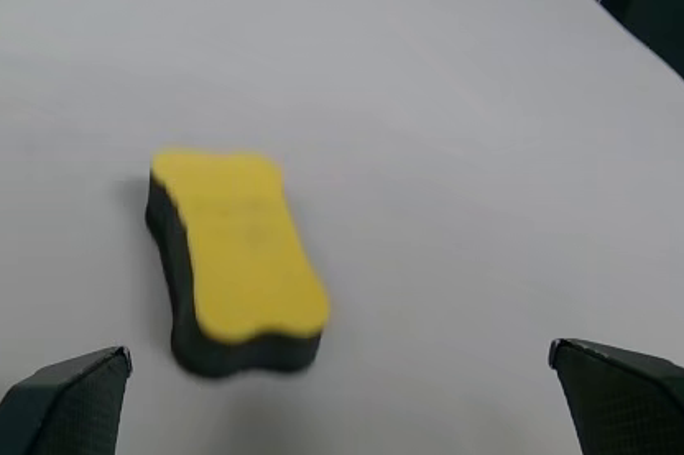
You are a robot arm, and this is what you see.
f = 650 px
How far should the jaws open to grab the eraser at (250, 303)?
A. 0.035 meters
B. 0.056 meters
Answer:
A.
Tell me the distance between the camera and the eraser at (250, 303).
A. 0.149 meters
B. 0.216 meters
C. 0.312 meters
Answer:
A.
